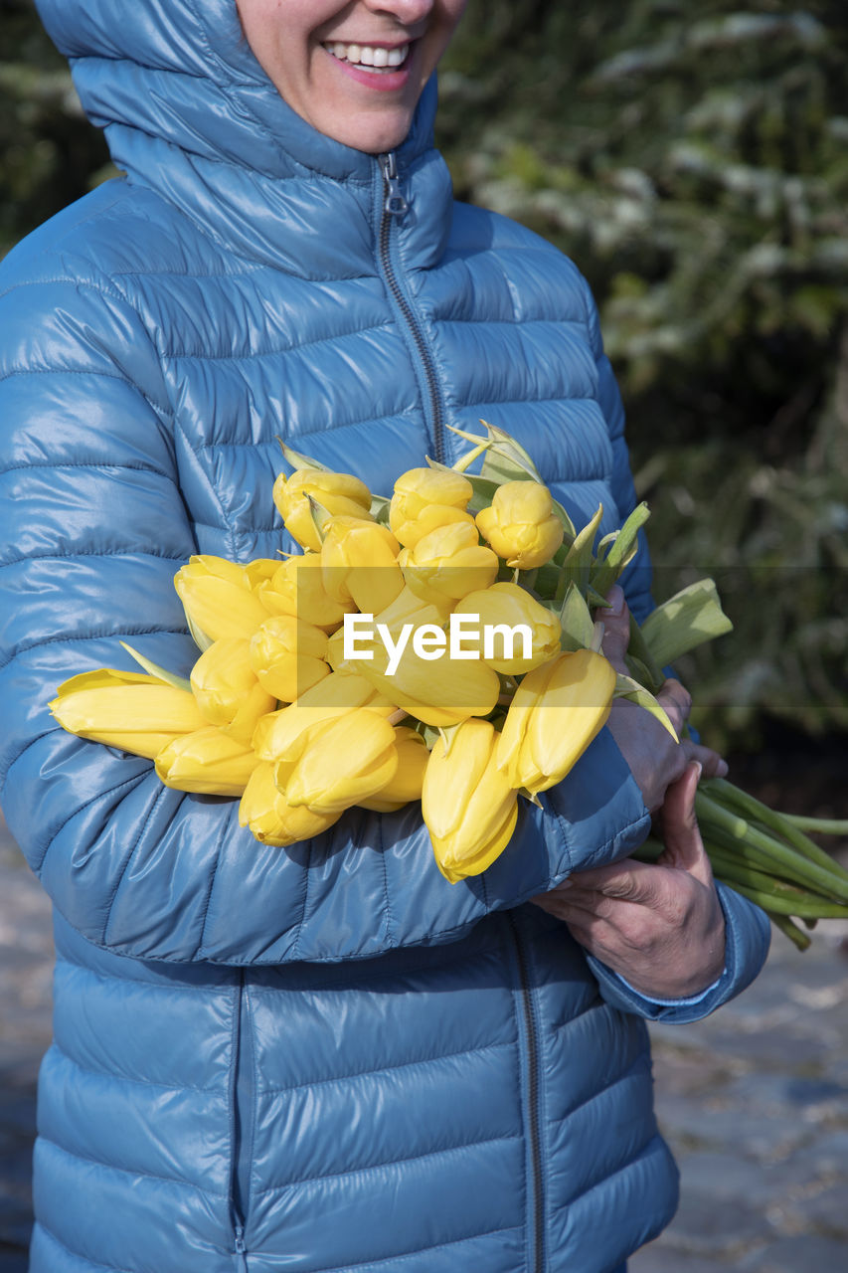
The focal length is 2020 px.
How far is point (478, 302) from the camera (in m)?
1.14
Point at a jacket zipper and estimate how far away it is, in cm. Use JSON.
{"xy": [402, 299], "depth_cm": 109.2}
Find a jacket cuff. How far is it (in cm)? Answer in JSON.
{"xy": [721, 991], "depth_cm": 105.7}
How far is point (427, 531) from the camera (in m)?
0.87
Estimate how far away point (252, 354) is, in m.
1.04
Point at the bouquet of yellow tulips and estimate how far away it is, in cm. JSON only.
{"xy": [425, 669], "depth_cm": 84.8}
